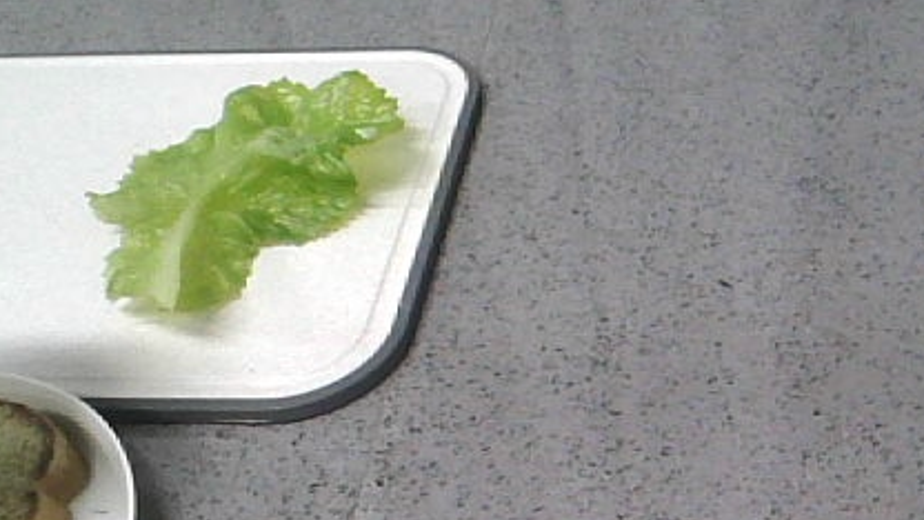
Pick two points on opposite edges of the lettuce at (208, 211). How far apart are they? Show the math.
Physical size ~ 14.1 cm
Opposite edges: (107, 281), (384, 92)
Apparent size = sqrt((384 - 107)**2 + (281 - 92)**2) = 335 px
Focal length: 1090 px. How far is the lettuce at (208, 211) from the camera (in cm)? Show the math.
Depth = focal length * physical size / apparent size = 1090 * 14.1 / 335 = 45.9 cm
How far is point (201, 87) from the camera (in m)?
0.542
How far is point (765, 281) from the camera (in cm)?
42.5
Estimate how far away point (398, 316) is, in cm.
41.2
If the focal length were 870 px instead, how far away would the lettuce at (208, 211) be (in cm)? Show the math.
Depth = focal length * physical size / apparent size = 870 * 14.1 / 335 = 36.6 cm
